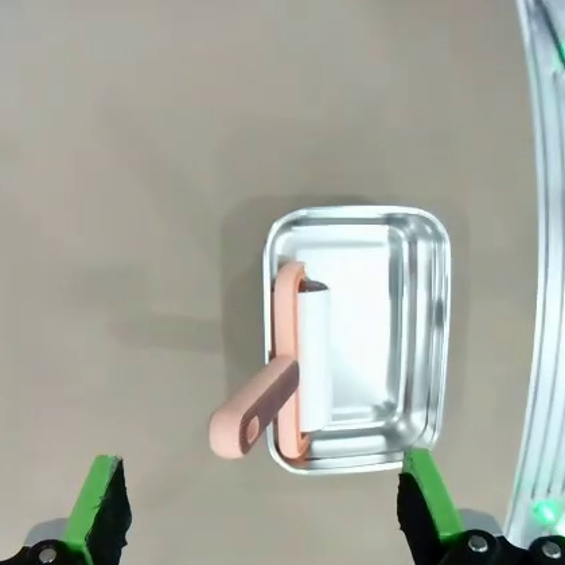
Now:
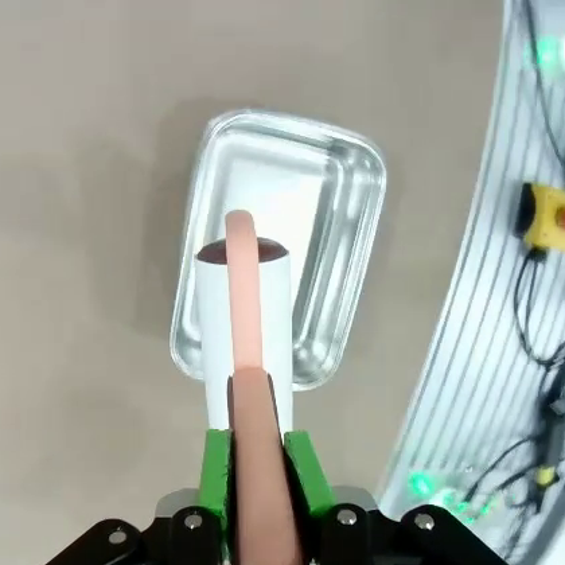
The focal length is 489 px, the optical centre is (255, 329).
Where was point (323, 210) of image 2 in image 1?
[395, 280]
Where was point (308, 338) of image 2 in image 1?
[405, 408]
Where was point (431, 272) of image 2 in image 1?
[513, 312]
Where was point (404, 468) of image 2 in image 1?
[525, 501]
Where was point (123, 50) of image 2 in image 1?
[169, 169]
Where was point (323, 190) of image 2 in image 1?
[391, 260]
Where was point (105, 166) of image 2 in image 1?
[180, 283]
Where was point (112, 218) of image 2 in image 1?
[197, 330]
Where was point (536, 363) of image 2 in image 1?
out of view
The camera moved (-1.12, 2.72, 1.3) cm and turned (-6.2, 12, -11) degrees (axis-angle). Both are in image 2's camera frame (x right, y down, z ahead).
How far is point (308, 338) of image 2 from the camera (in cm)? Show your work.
Same point in image 1: (405, 408)
Lens distortion: too large to triangulate
Depth ≈ 39.6 cm
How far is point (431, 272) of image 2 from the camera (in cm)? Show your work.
Same point in image 1: (513, 312)
Lens distortion: too large to triangulate
Depth ≈ 41.7 cm
